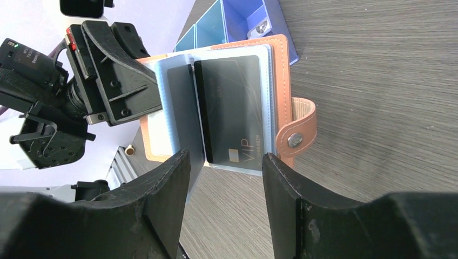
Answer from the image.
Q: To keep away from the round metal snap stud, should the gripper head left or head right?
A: left
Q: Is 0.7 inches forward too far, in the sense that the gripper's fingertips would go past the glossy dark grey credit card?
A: No
